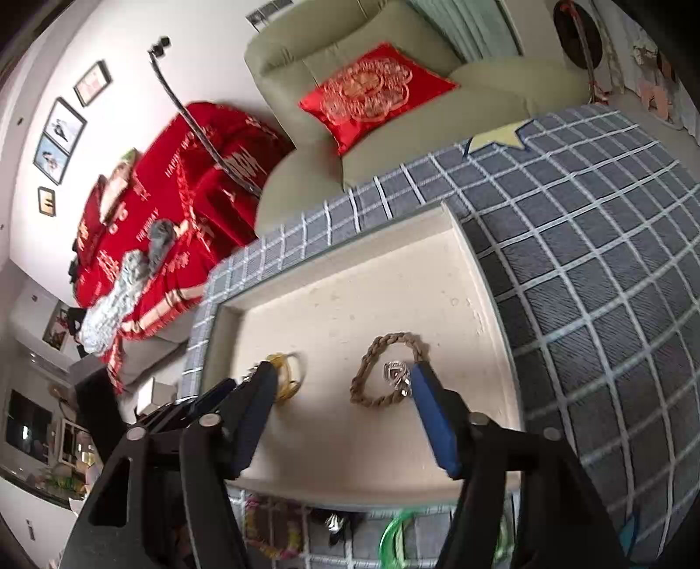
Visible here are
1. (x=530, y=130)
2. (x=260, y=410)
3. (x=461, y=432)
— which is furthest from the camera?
(x=530, y=130)

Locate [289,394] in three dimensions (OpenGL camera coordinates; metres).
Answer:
(-0.047, -0.084, -0.226)

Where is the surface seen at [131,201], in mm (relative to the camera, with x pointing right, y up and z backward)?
(-1329, 615, -1223)

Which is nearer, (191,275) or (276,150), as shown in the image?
(191,275)

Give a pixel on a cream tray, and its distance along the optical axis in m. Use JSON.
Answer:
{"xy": [350, 307], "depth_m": 0.242}

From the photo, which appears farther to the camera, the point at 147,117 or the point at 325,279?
the point at 147,117

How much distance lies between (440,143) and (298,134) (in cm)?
69.8

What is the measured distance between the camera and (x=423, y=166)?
0.970 ft

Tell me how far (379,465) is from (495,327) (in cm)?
11.8

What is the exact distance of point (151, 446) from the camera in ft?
0.20

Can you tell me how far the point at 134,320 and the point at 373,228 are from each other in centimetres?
154.0

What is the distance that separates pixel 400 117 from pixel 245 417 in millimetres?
752

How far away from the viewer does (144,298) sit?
3.789 ft

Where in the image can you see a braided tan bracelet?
(372, 355)

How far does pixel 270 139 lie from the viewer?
1171mm

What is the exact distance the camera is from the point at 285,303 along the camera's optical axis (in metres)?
0.30

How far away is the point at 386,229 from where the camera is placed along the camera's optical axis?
9.01 inches

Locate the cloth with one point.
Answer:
(591, 285)

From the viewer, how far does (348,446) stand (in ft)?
0.58

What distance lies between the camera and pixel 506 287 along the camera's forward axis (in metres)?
0.17

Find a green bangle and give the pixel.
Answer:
[394,539]

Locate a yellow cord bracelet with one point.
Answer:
[287, 377]
